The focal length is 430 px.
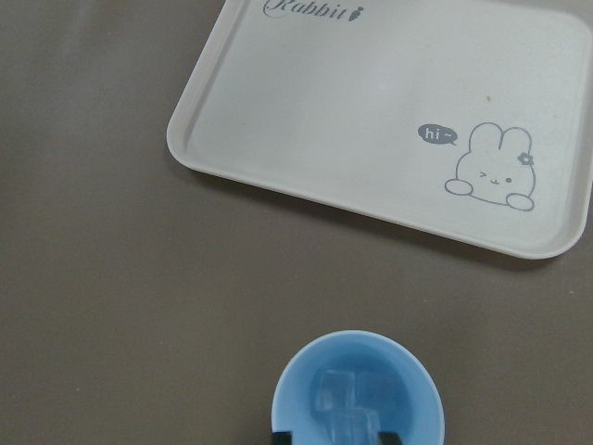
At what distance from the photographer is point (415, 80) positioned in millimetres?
337

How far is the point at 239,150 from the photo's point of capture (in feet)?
1.114

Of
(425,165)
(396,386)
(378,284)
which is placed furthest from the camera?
(425,165)

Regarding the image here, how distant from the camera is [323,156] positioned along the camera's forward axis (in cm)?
32.7

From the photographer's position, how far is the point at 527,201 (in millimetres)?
294

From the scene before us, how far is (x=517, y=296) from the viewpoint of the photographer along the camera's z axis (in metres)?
0.277

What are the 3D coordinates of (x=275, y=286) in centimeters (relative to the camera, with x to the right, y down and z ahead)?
(-1.5, 4.6, 30.2)

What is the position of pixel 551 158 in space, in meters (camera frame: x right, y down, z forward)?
(0.179, -0.044, 0.301)

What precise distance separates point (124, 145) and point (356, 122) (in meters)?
0.192

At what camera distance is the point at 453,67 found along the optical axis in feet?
1.102

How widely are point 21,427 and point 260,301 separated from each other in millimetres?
187

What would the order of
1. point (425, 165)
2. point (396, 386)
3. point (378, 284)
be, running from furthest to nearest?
point (425, 165) > point (378, 284) > point (396, 386)

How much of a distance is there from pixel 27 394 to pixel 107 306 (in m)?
0.081

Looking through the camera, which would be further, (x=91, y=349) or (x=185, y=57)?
(x=185, y=57)

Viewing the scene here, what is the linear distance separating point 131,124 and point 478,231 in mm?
288

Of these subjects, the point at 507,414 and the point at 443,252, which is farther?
the point at 443,252

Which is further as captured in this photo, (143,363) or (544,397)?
(143,363)

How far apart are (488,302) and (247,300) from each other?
16.1 centimetres

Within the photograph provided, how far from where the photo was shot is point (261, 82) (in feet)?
1.173

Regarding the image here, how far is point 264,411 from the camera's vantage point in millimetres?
276

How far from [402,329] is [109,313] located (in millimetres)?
208

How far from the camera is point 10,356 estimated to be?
0.312m

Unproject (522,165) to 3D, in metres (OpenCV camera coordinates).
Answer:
(0.159, -0.039, 0.303)
